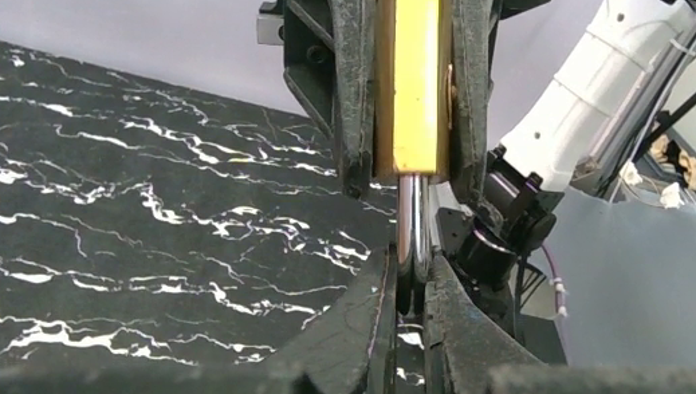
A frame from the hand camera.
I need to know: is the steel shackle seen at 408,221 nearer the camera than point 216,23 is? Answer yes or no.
yes

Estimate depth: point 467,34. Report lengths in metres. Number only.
0.132

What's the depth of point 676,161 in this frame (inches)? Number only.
100.7

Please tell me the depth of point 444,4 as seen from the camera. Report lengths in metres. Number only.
0.129

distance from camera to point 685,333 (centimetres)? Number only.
64.5

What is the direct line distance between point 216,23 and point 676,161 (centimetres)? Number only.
249.3

